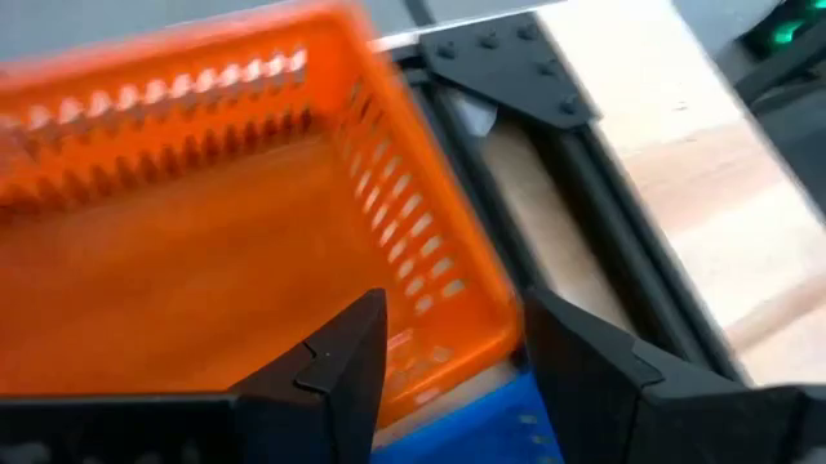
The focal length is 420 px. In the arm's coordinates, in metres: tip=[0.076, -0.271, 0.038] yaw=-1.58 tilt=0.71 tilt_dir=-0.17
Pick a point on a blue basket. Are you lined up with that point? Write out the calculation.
Blue basket: pixel (497, 431)
Spot straight below the gripper: (438, 322)
Offset right in the picture ≈ 0.020 m
Offset up in the picture ≈ -0.035 m
Picture right, in the arm's axes = (cos(yaw), sin(yaw)) = (cos(-1.58), sin(-1.58)) = (-0.009, -1.000)
Picture up, in the arm's axes = (-sin(yaw), cos(yaw)) = (1.000, -0.009)
Move = offset right × picture right + offset up × picture up = 0.020 × (-0.009, -1.000) + (-0.035) × (1.000, -0.009) = (-0.035, -0.020) m
Goal = tip + move = (0.076, -0.271) + (-0.035, -0.020) = (0.041, -0.291) m
Distance to move = √((-0.035)² + (-0.020)²) = 0.040 m
Lined up (within 0.02 m)? 0.040 ≥ 0.02, so no
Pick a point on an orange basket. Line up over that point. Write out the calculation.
Orange basket: pixel (230, 192)
Spot straight below the gripper: (438, 322)
Offset right in the picture ≈ -0.078 m
Offset up in the picture ≈ 0.049 m
Picture right, in the arm's axes = (cos(yaw), sin(yaw)) = (cos(-1.58), sin(-1.58)) = (-0.009, -1.000)
Picture up, in the arm's axes = (-sin(yaw), cos(yaw)) = (1.000, -0.009)
Move = offset right × picture right + offset up × picture up = -0.078 × (-0.009, -1.000) + 0.049 × (1.000, -0.009) = (0.050, 0.078) m
Goal = tip + move = (0.076, -0.271) + (0.050, 0.078) = (0.126, -0.193) m
Distance to move = √(0.050² + 0.078²) = 0.093 m
Already lined up (within 0.02 m)? 0.093 ≥ 0.02, so no
